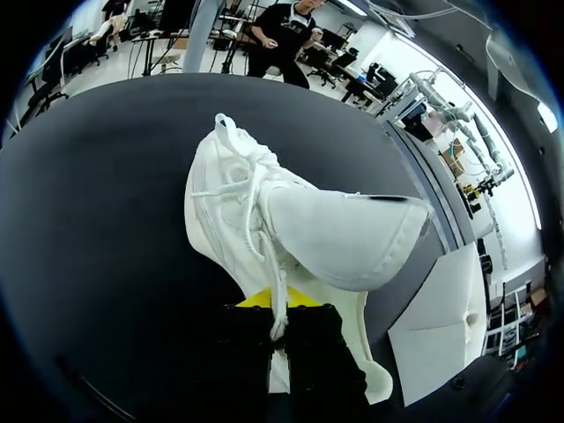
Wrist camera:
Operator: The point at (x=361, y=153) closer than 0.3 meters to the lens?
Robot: no
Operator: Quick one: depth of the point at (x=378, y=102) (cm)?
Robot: Somewhere near 179.0 centimeters.
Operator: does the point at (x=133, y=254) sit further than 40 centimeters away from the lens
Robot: no
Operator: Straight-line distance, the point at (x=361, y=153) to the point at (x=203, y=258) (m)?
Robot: Just about 0.454 meters.
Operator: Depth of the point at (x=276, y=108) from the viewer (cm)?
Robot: 37.6 centimeters.
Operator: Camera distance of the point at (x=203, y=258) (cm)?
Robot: I'd say 18.3 centimeters.
